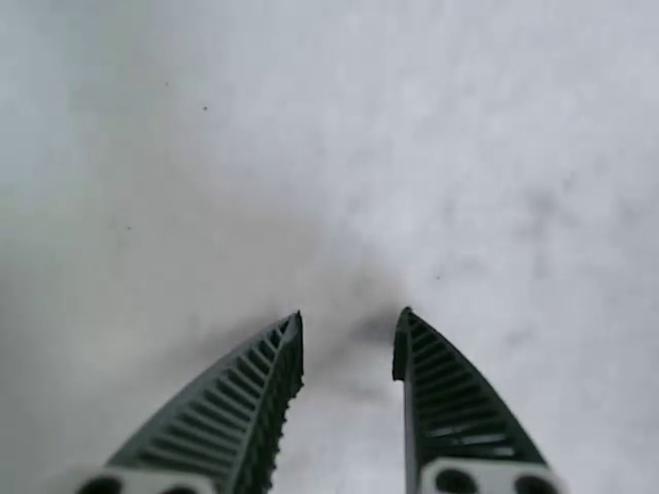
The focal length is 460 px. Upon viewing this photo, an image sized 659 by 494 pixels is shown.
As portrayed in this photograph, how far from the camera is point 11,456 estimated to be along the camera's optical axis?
139 mm

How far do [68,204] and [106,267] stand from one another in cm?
2.1

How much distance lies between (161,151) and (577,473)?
0.475 feet

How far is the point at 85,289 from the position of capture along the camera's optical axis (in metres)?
0.135

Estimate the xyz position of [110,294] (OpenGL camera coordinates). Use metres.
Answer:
(-0.063, -0.014, -0.135)

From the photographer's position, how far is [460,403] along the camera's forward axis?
0.089m

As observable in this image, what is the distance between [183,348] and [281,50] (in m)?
0.088

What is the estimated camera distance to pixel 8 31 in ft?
0.440

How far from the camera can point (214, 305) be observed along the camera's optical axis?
0.132m

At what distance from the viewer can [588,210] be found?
0.123m

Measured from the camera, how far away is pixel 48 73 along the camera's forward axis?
13.3 cm

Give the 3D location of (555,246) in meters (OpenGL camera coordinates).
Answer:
(0.060, 0.000, -0.124)

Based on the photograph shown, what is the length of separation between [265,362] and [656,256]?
104mm

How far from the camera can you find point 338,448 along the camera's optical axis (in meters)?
0.132

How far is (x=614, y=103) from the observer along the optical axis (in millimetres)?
122

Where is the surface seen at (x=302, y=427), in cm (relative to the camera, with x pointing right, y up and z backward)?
(-0.8, -5.1, -13.2)

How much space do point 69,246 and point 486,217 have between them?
11.8 cm

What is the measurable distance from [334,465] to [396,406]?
25 mm
